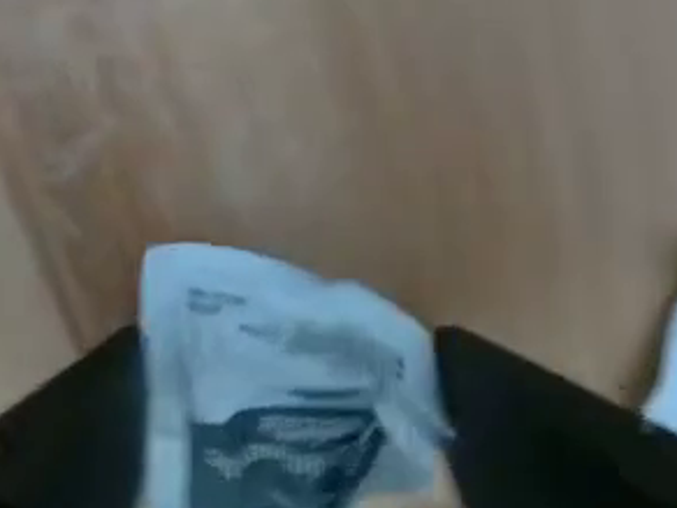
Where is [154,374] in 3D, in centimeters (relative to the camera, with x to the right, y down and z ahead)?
(-2.4, 1.5, 9.5)

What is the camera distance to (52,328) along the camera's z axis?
0.308ft

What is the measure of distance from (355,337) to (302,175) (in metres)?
0.021

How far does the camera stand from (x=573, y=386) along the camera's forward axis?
0.090 metres

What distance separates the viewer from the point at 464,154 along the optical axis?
0.326 feet

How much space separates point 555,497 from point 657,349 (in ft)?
0.154

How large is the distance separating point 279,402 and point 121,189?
0.111ft

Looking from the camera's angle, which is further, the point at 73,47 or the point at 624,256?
the point at 624,256

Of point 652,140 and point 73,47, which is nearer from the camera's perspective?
point 73,47

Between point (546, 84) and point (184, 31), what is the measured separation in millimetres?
46

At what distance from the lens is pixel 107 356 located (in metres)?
0.091

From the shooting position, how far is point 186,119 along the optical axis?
8.9 cm

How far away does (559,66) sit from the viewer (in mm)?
98

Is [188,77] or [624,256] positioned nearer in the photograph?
[188,77]

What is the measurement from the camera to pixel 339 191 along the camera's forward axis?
97mm

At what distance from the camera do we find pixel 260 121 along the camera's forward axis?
9.1cm

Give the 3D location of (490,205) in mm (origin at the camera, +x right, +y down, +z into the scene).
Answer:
(19, -7, 103)

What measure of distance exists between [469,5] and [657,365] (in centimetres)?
6.1

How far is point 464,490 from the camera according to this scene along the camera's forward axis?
0.099 meters

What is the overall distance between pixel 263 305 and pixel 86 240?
0.024 meters

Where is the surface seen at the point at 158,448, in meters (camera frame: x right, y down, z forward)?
(-0.024, 0.026, 0.098)
